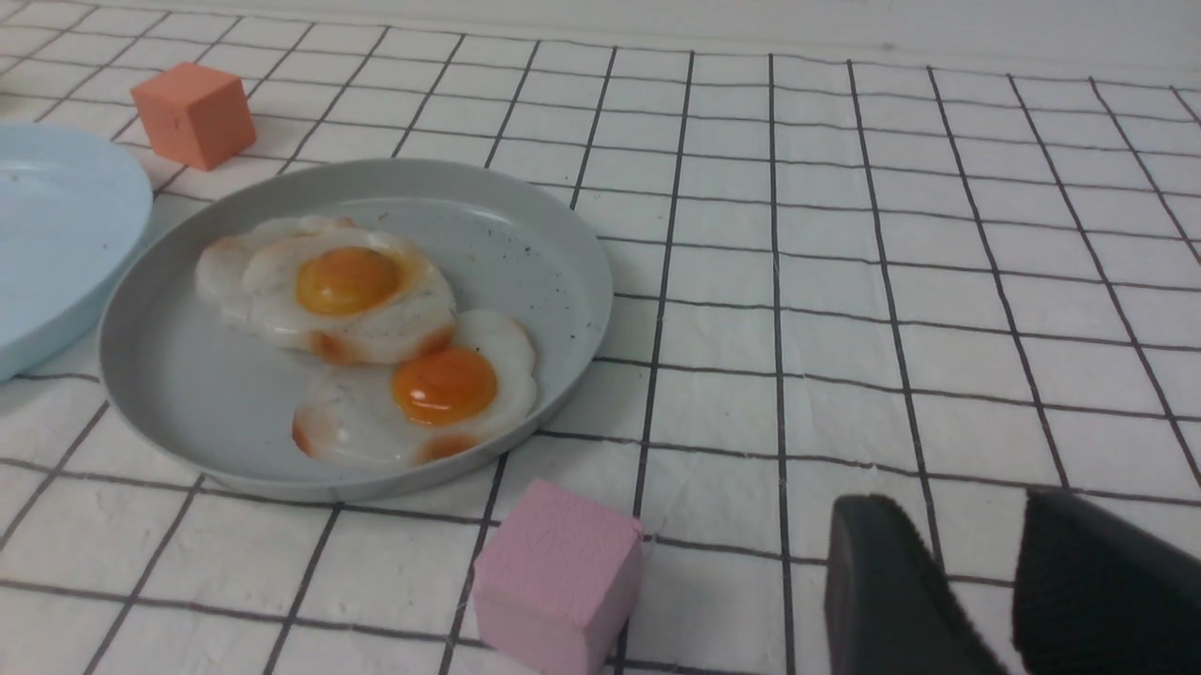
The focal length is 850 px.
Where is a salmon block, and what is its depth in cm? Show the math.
Position in the image: (190, 99)
Opposite edges: (177, 65), (216, 165)
Apparent size = √((216 - 177)² + (165 - 65)²) = 107 px
Real size ≈ 5.1 cm
Distance from the camera = focal length · real size / apparent size = 850 · 5.1 / 107 = 40.5 cm
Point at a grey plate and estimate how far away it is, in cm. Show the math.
Position in the image: (206, 390)
Opposite edges: (100, 370), (612, 291)
Apparent size = √((612 - 100)² + (370 - 291)²) = 518 px
Real size ≈ 18.6 cm
Distance from the camera = focal length · real size / apparent size = 850 · 18.6 / 518 = 30.5 cm
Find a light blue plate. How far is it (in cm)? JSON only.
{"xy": [72, 179], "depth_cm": 40.3}
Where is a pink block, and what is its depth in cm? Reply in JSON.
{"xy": [556, 587], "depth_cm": 21.9}
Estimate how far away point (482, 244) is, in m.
0.380
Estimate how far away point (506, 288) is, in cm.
35.8
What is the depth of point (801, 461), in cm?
29.4
